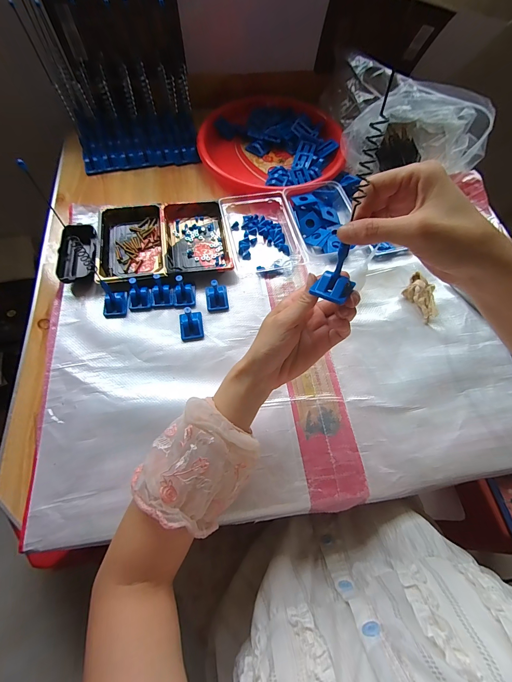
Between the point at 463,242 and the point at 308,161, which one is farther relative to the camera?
the point at 308,161

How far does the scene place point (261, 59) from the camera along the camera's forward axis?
670 mm

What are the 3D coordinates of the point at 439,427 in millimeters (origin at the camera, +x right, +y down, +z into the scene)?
(251, 119, 400)

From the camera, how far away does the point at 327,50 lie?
611mm

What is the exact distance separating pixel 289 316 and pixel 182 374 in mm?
199

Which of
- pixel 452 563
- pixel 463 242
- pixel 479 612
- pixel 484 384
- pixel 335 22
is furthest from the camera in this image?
pixel 335 22

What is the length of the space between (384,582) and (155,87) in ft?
2.85

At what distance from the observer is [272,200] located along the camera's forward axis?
552 mm

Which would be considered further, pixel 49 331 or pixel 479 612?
pixel 49 331

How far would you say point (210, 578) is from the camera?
46.5cm

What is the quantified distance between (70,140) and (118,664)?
84.0cm

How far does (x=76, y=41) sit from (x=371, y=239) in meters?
0.77

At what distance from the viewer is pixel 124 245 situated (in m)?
0.51

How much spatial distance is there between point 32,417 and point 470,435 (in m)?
0.59

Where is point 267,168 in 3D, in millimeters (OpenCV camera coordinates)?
(25, -364, 619)

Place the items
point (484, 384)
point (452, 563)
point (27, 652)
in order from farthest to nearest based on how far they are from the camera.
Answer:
point (27, 652) > point (484, 384) > point (452, 563)

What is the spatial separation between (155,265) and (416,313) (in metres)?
0.44

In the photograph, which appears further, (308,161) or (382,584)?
(308,161)

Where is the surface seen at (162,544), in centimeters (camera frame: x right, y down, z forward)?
(-9.1, 19.7, 28.4)

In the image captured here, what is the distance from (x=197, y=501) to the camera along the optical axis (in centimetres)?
28.1

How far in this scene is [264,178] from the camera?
0.60 metres

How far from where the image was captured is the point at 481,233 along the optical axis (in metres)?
0.20

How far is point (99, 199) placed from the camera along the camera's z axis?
1.879 ft
